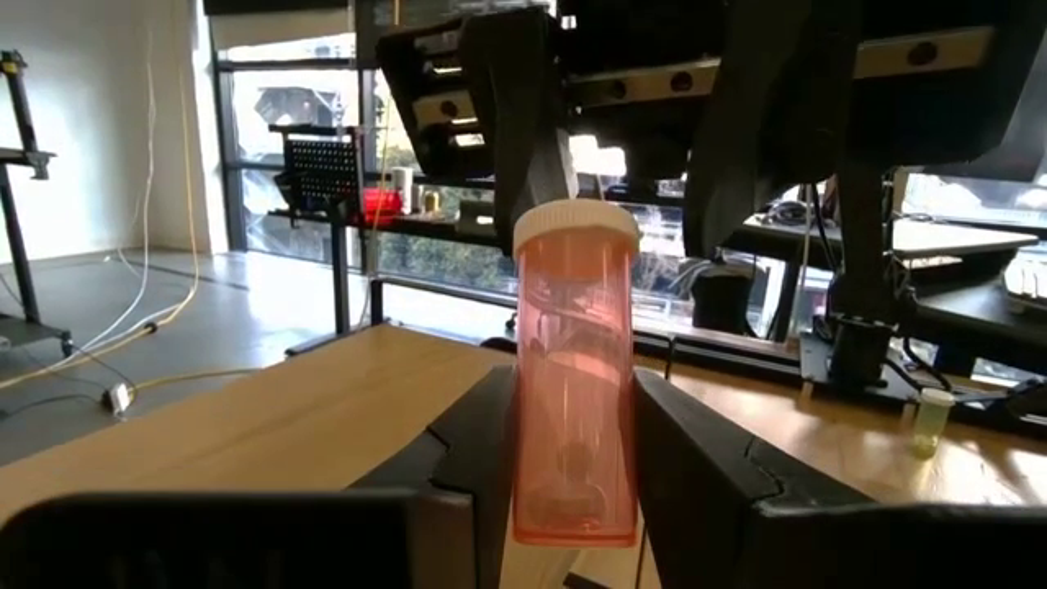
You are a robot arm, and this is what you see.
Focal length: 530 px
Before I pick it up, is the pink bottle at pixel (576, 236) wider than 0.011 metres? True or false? true
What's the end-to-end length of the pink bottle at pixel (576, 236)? 0.066 metres
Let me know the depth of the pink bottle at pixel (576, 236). 0.108 metres
